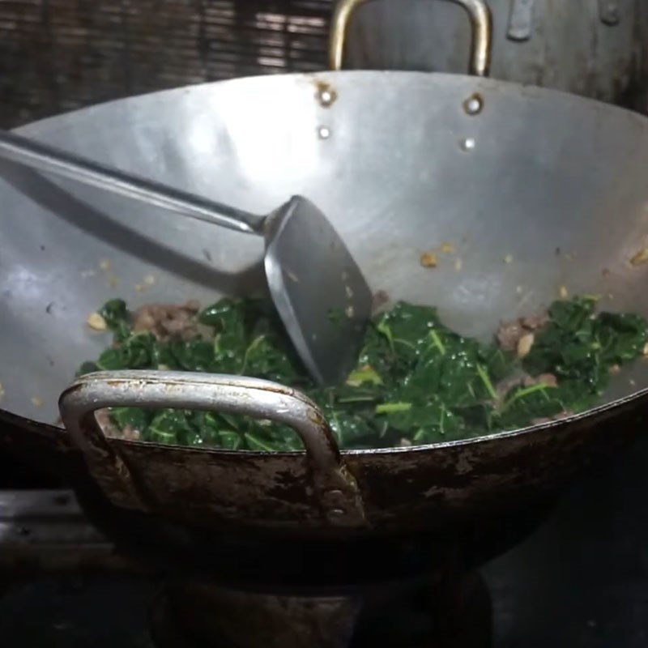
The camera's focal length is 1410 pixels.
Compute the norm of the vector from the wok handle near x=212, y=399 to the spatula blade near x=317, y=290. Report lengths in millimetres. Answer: Roughly 270 millimetres.
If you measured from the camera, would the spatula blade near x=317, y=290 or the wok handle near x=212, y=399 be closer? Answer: That would be the wok handle.
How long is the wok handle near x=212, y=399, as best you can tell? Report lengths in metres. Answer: Around 0.116 metres, longest side.
